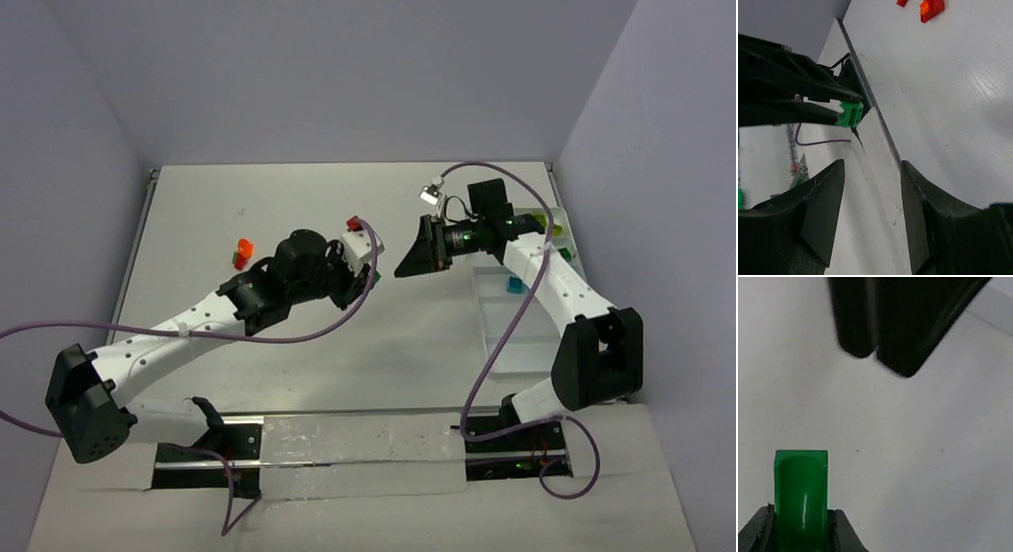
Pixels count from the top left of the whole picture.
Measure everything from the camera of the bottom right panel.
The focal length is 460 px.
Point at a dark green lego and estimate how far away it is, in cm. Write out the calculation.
Location: (800, 498)
Opposite edges: (773, 510), (827, 510)
Size in pixels = 827 - 773 = 54 px
Actual size: about 1.6 cm
Distance from the camera = focal length * actual size / size in pixels = 460 * 1.6 / 54 = 13.6 cm
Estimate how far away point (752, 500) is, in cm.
36.1
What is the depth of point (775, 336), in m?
0.395
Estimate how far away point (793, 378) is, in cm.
38.5
